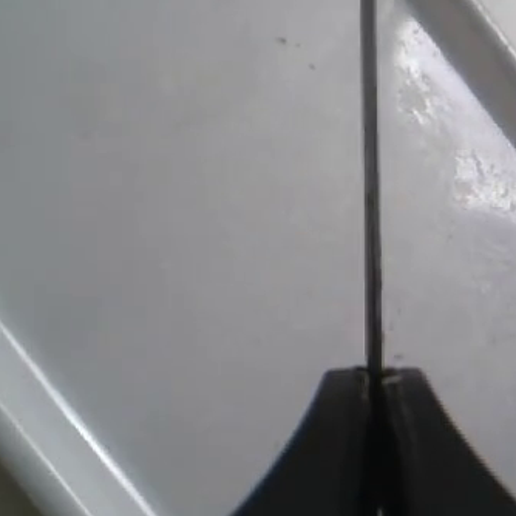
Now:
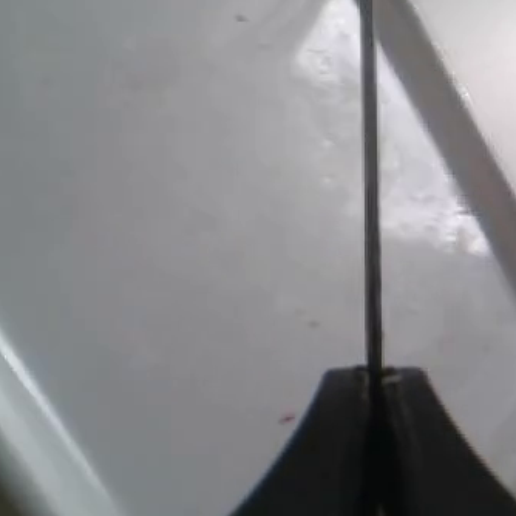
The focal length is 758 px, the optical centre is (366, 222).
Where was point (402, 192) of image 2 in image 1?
[482, 202]
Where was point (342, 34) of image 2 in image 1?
[397, 42]
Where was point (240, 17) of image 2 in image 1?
[283, 39]
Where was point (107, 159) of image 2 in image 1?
[151, 204]
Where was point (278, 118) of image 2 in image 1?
[334, 138]
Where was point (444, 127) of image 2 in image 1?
out of view
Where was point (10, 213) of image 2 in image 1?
[52, 272]
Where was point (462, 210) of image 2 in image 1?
out of view
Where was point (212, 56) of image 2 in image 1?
[256, 83]
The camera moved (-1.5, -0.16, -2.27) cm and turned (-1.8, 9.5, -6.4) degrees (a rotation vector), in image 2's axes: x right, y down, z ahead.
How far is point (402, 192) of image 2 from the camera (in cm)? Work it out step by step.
In image 1: (482, 202)
Lens distortion: small
With the camera's turn undone = (482, 202) rotated by (1.8, -9.5, 6.4) degrees = (359, 184)
Parallax in x = 359 − 402 = -43 px
Pixels from centre = 359 − 366 = -7 px
Depth = (focal length × move right − pixels from centre × move ahead) ÷ parallax = (758 × (-1.5) − (-7) × (-2.27)) ÷ (-43) = (-1137 − 15.89) ÷ (-43) = -1152.89 ÷ (-43) = 26.8 cm
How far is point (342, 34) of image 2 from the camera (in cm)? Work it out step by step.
In image 1: (397, 42)
Lens distortion: small
With the camera's turn undone = (397, 42) rotated by (1.8, -9.5, 6.4) degrees = (292, 13)
Parallax in x = 292 − 342 = -50 px
Pixels from centre = 292 − 366 = -74 px
Depth = (focal length × move right − pixels from centre × move ahead) ÷ parallax = (758 × (-1.5) − (-74) × (-2.27)) ÷ (-50) = (-1137 − 167.98) ÷ (-50) = -1304.98 ÷ (-50) = 26.1 cm
